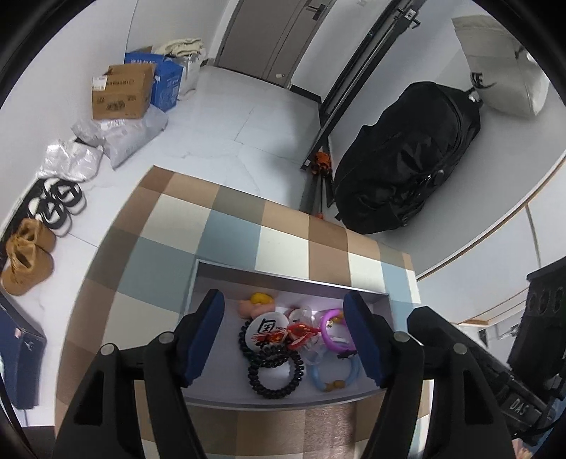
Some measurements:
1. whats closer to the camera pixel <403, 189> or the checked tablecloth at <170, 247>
checked tablecloth at <170, 247>
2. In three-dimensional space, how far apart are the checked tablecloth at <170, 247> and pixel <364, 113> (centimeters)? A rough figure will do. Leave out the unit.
109
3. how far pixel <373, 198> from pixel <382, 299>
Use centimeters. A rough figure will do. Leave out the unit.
33
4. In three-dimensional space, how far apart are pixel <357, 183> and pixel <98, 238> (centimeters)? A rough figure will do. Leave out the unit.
79
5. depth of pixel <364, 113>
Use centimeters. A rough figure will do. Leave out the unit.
90
